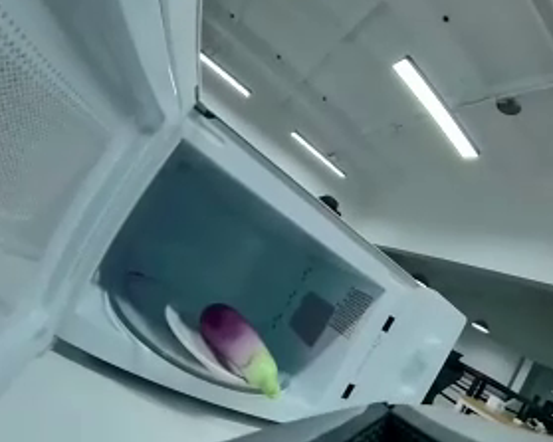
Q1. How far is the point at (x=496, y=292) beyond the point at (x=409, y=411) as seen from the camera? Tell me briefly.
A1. Around 12.6 feet, I think.

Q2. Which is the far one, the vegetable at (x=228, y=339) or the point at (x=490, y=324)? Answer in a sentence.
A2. That would be the point at (x=490, y=324).

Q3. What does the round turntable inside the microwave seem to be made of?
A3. It seems to be made of clear glass.

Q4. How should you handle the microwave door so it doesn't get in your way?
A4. Keep it swung wide open and avoid bumping it as you reach in or pull back.

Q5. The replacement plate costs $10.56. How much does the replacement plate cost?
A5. $10.56

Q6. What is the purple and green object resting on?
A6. A white plate.

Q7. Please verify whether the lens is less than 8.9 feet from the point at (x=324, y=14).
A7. No.

